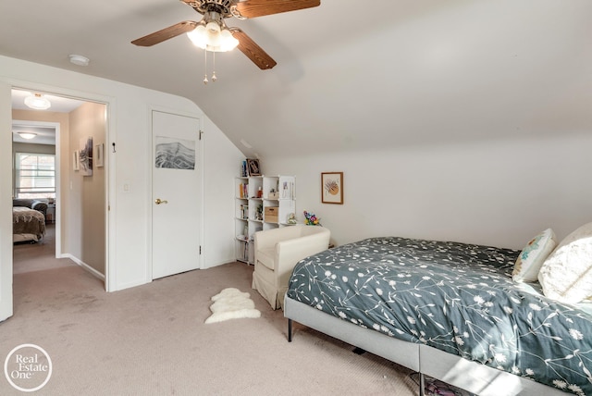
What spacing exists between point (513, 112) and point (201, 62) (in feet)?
8.72

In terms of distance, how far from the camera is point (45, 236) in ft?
21.3

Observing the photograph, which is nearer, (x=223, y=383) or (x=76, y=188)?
(x=223, y=383)

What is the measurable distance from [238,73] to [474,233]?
2.73 meters

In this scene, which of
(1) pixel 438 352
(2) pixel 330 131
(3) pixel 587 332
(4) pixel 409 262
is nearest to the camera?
(3) pixel 587 332

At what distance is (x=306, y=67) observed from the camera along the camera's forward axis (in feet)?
8.36

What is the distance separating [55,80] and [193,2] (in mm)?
2352

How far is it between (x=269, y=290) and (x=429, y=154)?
209 cm

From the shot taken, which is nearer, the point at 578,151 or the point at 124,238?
the point at 578,151

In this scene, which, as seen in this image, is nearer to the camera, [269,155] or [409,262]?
[409,262]

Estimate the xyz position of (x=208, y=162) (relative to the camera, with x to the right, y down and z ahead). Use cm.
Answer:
(-124, -51, 411)

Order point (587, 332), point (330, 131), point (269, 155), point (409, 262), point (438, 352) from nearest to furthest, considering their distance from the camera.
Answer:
point (587, 332) → point (438, 352) → point (409, 262) → point (330, 131) → point (269, 155)

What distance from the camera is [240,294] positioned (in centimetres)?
306

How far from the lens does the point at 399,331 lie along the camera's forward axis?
1.62 meters

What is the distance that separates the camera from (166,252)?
3.72m

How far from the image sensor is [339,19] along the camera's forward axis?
1.89 meters

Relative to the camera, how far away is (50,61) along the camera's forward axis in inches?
106

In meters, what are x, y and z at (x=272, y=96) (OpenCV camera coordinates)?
(-0.26, -1.10, 3.13)

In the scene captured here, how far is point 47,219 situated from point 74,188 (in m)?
4.67

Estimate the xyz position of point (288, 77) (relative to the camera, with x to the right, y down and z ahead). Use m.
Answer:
(-0.07, -1.15, 2.74)

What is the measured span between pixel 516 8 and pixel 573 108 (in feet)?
3.13

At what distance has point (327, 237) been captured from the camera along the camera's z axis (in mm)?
3074

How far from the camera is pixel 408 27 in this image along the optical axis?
6.28 ft
